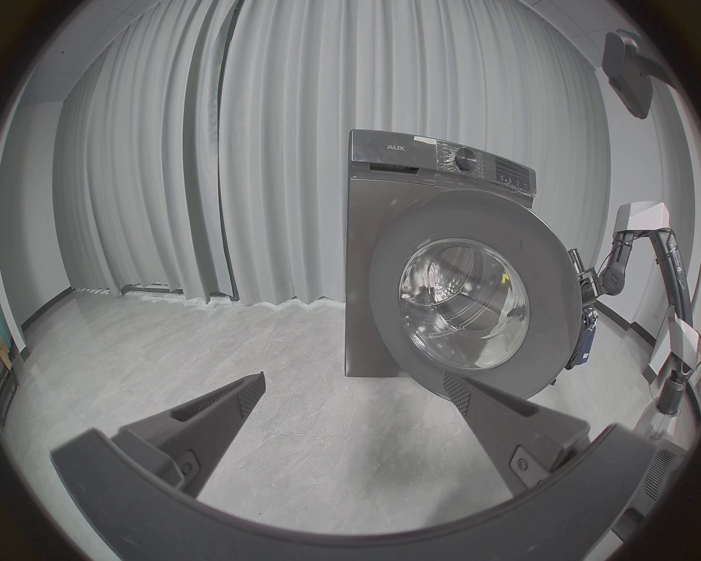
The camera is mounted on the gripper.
For the spot at pixel [374, 412] versus the spot at pixel [219, 297], the deeper object is the spot at pixel [219, 297].
For the spot at pixel [266, 112] versus the spot at pixel [404, 420], the deeper object is the spot at pixel [266, 112].
For the spot at pixel [313, 238] versus the spot at pixel [356, 152], the deeper object is the spot at pixel [313, 238].
The segment joining the spot at pixel [356, 152] and the spot at pixel [313, 238] has a length of 722 mm.
The distance from the camera to the spot at pixel [250, 132] is 755 mm.
The 3D distance between the spot at pixel [250, 132] and the spot at pixel [266, 112] comes to 133 mm.
